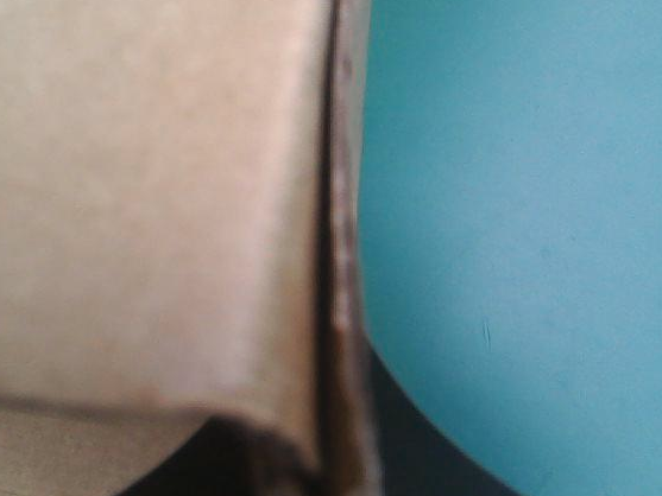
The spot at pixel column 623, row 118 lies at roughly 8.9 inches from the camera.
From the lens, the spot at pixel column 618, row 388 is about 8.2 inches away.
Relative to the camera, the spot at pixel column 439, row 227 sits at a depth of 9.2 inches.
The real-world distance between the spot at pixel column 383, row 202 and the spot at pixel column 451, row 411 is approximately 3.3 inches.
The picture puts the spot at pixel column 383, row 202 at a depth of 9.4 inches.
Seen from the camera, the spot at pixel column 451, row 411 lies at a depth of 8.6 inches.
